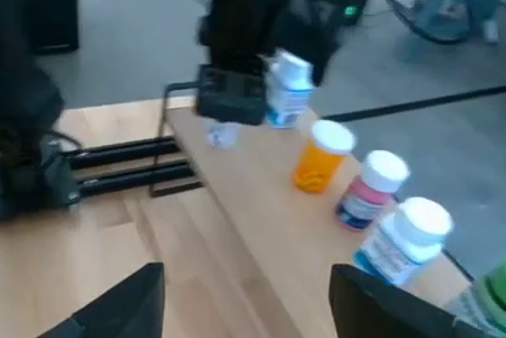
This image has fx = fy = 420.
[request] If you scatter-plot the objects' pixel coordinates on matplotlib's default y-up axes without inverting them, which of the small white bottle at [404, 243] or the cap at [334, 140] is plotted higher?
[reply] the small white bottle
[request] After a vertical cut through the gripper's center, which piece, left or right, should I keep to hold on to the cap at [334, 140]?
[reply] right
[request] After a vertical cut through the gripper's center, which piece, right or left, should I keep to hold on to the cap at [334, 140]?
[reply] right
